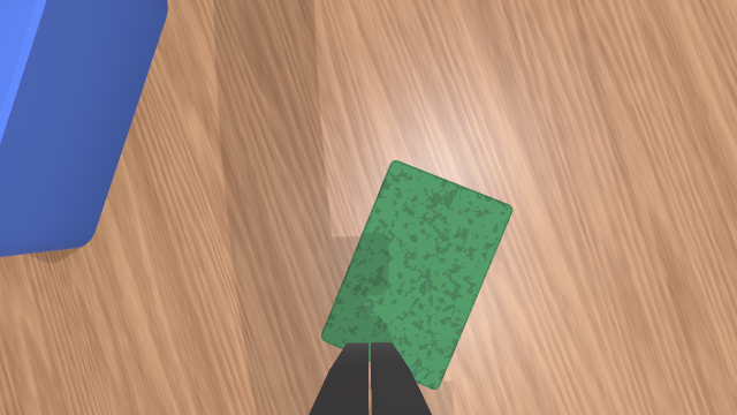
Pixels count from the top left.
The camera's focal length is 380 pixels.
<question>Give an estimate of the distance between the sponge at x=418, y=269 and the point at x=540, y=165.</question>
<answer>8.4 cm</answer>
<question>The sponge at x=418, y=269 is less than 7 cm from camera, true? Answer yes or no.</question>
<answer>no</answer>
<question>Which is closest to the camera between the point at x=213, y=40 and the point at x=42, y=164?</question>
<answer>the point at x=42, y=164</answer>
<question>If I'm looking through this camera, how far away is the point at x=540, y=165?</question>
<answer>18.9 cm</answer>
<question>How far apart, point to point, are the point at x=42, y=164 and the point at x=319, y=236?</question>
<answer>12.7 cm</answer>
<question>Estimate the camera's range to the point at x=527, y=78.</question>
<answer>19.0 cm</answer>
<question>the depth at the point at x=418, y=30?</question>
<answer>19.5 cm</answer>
